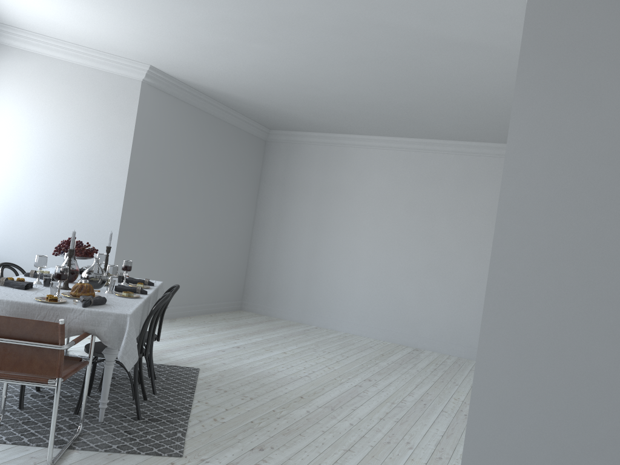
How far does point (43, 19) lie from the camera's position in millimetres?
5625

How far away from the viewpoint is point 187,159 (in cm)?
792

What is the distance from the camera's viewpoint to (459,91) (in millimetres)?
6006

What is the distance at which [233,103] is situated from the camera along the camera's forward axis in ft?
26.7

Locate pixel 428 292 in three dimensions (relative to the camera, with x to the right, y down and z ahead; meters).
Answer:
(1.91, 0.96, 8.61)

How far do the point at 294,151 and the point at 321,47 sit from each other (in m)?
4.49

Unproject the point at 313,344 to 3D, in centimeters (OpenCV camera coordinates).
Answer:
(6, 159, 766)

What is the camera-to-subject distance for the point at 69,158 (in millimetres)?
6501

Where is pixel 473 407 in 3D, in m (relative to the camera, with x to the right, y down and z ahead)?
(0.61, 0.66, 2.02)

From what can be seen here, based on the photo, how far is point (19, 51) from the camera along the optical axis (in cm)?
618

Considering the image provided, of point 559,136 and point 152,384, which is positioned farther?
point 152,384

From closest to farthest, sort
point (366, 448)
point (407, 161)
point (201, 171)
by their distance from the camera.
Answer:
point (366, 448)
point (201, 171)
point (407, 161)

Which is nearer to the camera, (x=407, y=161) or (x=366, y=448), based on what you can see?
(x=366, y=448)

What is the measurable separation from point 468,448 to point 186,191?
660 centimetres

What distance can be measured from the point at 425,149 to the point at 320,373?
14.4 feet

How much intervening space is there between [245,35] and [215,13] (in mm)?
479

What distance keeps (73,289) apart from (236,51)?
3246 mm

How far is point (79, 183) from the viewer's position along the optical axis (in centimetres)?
657

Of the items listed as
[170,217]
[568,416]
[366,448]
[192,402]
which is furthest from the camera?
[170,217]

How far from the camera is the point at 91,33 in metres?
5.87

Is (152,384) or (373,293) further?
(373,293)

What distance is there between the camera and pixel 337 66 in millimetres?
5751

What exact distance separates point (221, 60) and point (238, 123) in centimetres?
280
